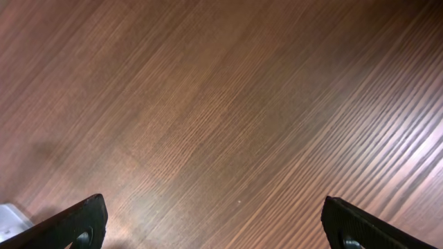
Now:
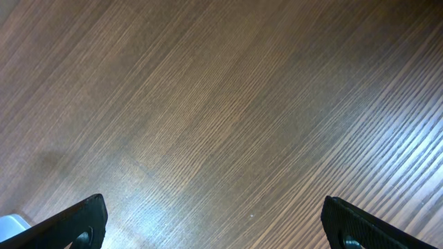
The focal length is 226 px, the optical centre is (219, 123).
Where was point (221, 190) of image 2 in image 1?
[210, 178]
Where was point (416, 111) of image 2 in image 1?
[392, 101]
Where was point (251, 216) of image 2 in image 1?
[239, 202]
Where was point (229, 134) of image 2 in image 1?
[218, 124]
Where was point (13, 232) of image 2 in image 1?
[7, 220]
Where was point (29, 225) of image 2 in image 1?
[23, 214]
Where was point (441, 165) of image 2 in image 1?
[414, 152]
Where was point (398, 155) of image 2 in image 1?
[375, 143]
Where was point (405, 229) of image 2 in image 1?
[381, 213]
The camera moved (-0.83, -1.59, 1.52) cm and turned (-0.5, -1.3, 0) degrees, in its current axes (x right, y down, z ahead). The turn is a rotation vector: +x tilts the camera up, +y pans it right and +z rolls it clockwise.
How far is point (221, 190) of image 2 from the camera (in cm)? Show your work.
Same point in image 1: (210, 178)
Lens distortion: small
Without the rotation = (210, 178) rotated by (0.5, 1.3, 0) degrees = (215, 176)
Parallax in y = 176 − 190 = -14 px
Pixels from centre = 176 − 123 = 53 px
Depth = (focal length × move down − pixels from centre × move ahead) ÷ parallax = (226 × (-1.59) − 53 × 1.52) ÷ (-14) = (-359.34 − 80.56) ÷ (-14) = -439.9 ÷ (-14) = 31.4 cm
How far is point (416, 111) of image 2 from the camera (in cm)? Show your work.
Same point in image 1: (392, 101)
Lens distortion: small
Without the rotation = (392, 101) rotated by (0.5, 1.3, 0) degrees = (400, 99)
Parallax in x = 400 − 416 = -16 px
Pixels from centre = 400 − 219 = 181 px
Depth = (focal length × move right − pixels from centre × move ahead) ÷ parallax = (226 × (-0.83) − 181 × 1.52) ÷ (-16) = (-187.58 − 275.12) ÷ (-16) = -462.7 ÷ (-16) = 28.9 cm
